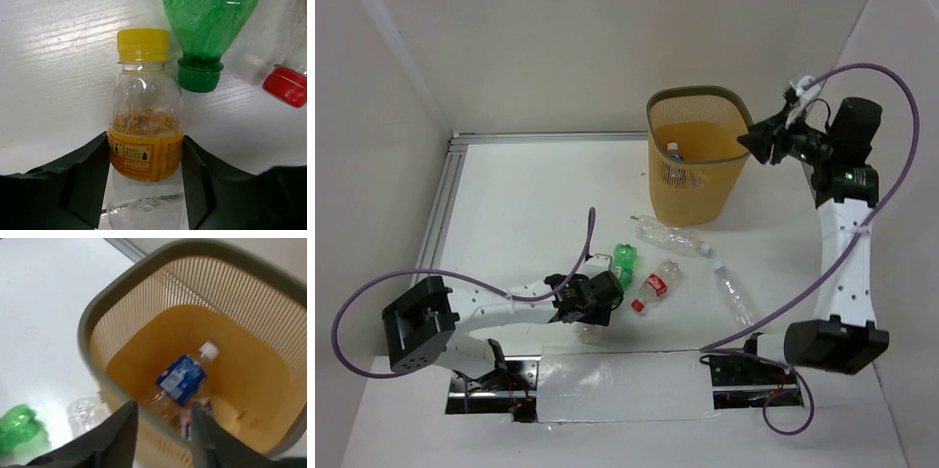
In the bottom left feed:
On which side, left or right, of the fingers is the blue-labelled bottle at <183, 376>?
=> right
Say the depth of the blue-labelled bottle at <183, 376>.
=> approx. 0.468m
